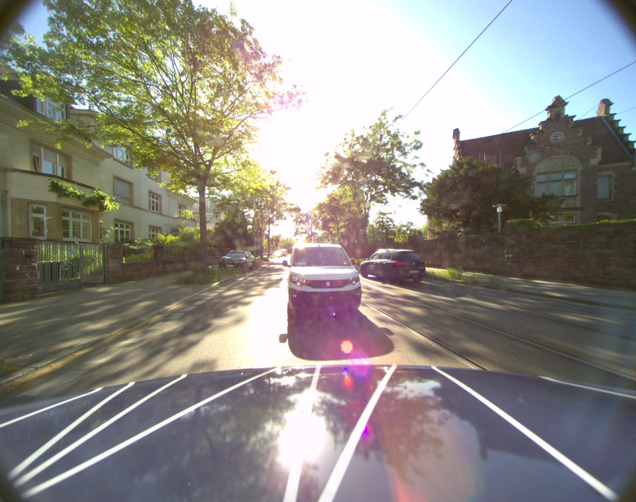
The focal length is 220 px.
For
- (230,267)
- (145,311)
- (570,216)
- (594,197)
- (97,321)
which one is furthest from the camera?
(570,216)

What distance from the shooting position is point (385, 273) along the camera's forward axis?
10.8 metres

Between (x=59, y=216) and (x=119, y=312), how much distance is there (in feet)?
32.0

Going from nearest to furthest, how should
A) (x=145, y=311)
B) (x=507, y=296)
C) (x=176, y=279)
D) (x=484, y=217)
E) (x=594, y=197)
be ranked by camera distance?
1. (x=145, y=311)
2. (x=507, y=296)
3. (x=176, y=279)
4. (x=484, y=217)
5. (x=594, y=197)

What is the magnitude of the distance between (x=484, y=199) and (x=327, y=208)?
2093 centimetres

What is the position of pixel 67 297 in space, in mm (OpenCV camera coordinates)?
(-8543, 1483, 7573)

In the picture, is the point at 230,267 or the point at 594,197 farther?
the point at 594,197

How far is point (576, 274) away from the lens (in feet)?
28.2

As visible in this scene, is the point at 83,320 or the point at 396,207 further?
the point at 396,207

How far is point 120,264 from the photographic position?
33.1 feet

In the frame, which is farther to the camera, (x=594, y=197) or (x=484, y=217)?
(x=594, y=197)

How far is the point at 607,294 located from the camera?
24.3 feet

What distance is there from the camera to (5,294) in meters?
6.13

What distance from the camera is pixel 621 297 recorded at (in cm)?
708

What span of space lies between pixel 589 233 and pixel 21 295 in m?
18.7

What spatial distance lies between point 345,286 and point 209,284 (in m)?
8.18

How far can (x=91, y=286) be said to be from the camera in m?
9.67

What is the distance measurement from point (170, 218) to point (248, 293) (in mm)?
20094

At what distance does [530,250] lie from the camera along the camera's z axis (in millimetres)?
10285

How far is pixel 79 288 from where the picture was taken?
8.35m

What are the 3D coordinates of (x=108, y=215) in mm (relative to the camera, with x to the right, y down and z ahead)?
(-14777, -2651, 15624)

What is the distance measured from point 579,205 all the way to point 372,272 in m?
28.1

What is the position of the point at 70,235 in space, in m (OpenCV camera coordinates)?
(-13.24, -0.95, 11.87)
